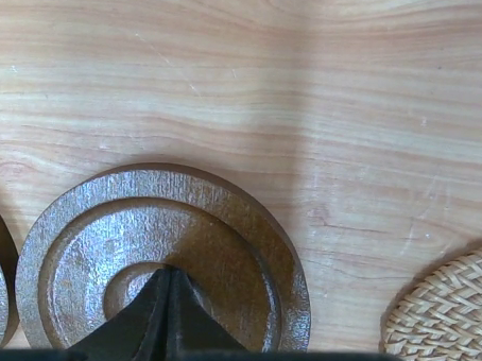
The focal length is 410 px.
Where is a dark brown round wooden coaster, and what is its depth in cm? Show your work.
Location: (138, 219)
Endpoints: (22, 254), (297, 257)
Size in pixels = sqrt((297 - 22)^2 + (257 - 254)^2) = 275 px
Physical size: about 9.9 cm
Distance from the camera = focal length * physical size / size in pixels = 410 * 9.9 / 275 = 14.8 cm
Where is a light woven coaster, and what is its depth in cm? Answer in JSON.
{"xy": [461, 328], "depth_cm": 13.7}
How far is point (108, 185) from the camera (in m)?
0.14
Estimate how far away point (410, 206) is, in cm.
13.2
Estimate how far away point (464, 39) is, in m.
0.11
